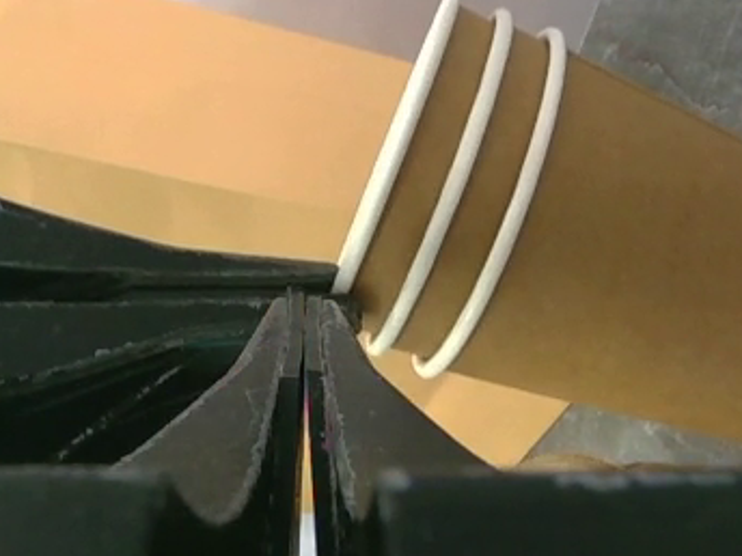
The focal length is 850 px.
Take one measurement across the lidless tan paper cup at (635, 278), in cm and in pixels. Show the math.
True span: about 6.7 cm
Edge pixels: (585, 402), (702, 119)
Span in the image = sqrt((702 - 585)^2 + (402 - 119)^2) = 306 px
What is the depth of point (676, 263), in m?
0.169
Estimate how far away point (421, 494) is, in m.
0.034
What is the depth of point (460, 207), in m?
0.162
